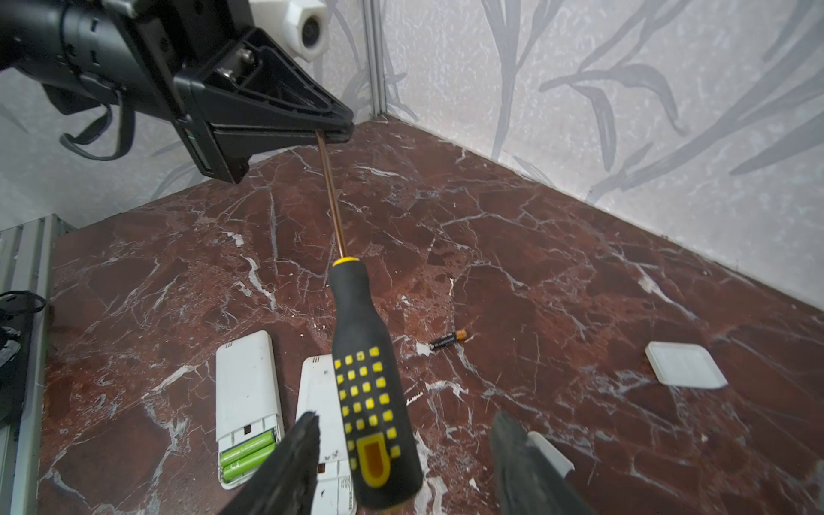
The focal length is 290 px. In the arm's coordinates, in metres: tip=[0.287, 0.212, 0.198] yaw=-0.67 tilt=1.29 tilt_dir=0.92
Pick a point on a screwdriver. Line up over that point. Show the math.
Screwdriver: pixel (363, 383)
Where the gripper would land: (398, 429)
Error right in the image ≈ -0.012 m
Error up in the image ≈ 0.012 m
Image right, in the arm's axes = (cos(yaw), sin(yaw)) = (cos(-0.67), sin(-0.67)) = (0.784, -0.621)
Image up, in the arm's axes = (-sin(yaw), cos(yaw)) = (0.621, 0.784)
Move = error right · image right + error up · image up = -0.012 · (0.784, -0.621) + 0.012 · (0.621, 0.784) = (-0.002, 0.017) m
Goal = tip + move = (0.287, 0.212) + (-0.002, 0.017) = (0.285, 0.229) m
Length of the move = √((-0.002)² + 0.017²) = 0.017 m
Lined up to begin with (within 0.02 m)? 0.017 < 0.02, so yes
